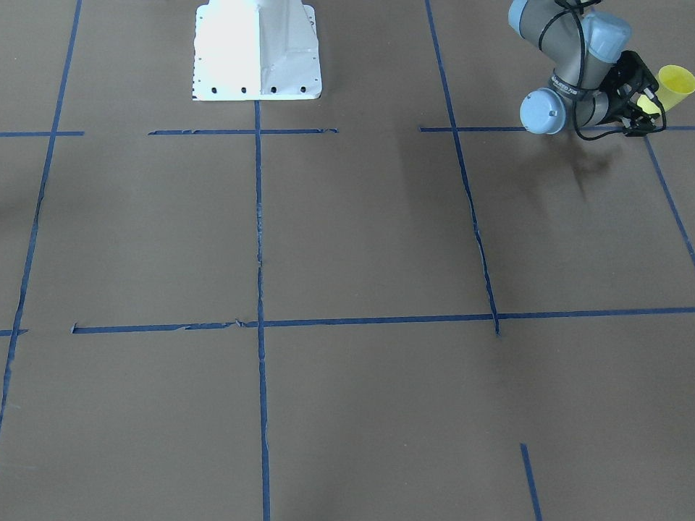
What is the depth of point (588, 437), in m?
0.78
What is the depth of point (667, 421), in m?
0.80
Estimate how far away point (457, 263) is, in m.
0.90
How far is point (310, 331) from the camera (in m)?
0.83
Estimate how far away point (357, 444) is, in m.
0.76
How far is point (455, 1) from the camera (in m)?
1.18
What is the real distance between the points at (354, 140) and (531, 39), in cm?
35.0
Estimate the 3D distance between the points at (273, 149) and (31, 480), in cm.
68.2
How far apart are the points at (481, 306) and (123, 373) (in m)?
0.61
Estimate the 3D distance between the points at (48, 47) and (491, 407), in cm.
111.4
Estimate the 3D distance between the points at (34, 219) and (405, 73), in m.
0.80
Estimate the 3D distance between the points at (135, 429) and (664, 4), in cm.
148.8
